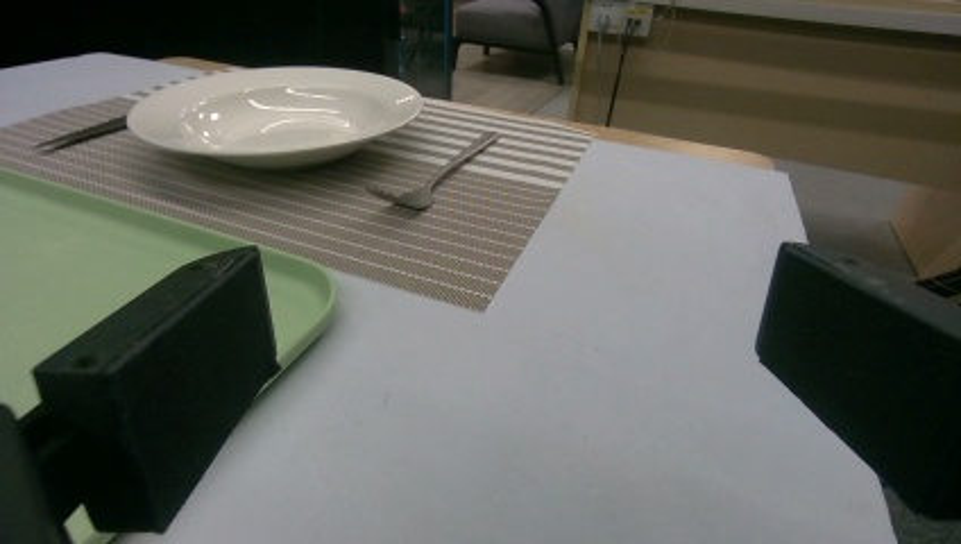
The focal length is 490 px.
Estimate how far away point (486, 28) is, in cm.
297.6
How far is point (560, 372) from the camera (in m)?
0.212
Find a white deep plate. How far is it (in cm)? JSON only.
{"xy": [266, 119], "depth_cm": 42.7}
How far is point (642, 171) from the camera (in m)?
0.395
